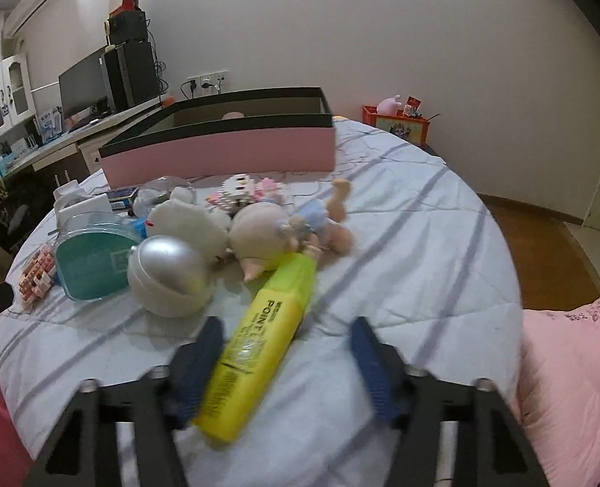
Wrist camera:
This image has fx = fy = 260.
<question>The pink box at x=223, y=155: more than 4 inches from the lens or not?</question>
<answer>Yes</answer>
<question>The spot at x=339, y=160: more than 20 inches from the lens or not?</question>
<answer>No</answer>
<question>The yellow highlighter at x=261, y=339: more than 8 inches from the lens or not?</question>
<answer>No</answer>
<question>The spot at x=302, y=381: more than 3 inches from the lens or not?</question>
<answer>Yes</answer>
